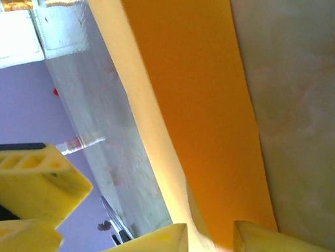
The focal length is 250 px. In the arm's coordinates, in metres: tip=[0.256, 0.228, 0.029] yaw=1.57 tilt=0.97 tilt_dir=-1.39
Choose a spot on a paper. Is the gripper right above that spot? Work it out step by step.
Paper: at (191, 76)
Where the gripper would land: (214, 230)
Error right in the image ~ -0.013 m
Error up in the image ~ 0.055 m
Image right, in the arm's axes = (cos(yaw), sin(yaw)) = (cos(1.57), sin(1.57)) = (0.001, 1.000)
Image up, in the arm's axes = (-sin(yaw), cos(yaw)) = (-1.000, 0.001)
Move = error right * image right + error up * image up = -0.013 * (0.001, 1.000) + 0.055 * (-1.000, 0.001) = (-0.055, -0.013) m
New position = tip + move = (0.256, 0.228) + (-0.055, -0.013) = (0.201, 0.215) m
Distance to move = sqrt((-0.055)**2 + (-0.013)**2) = 0.057 m
Lined up (within 0.02 m)? 0.057 >= 0.02, so no
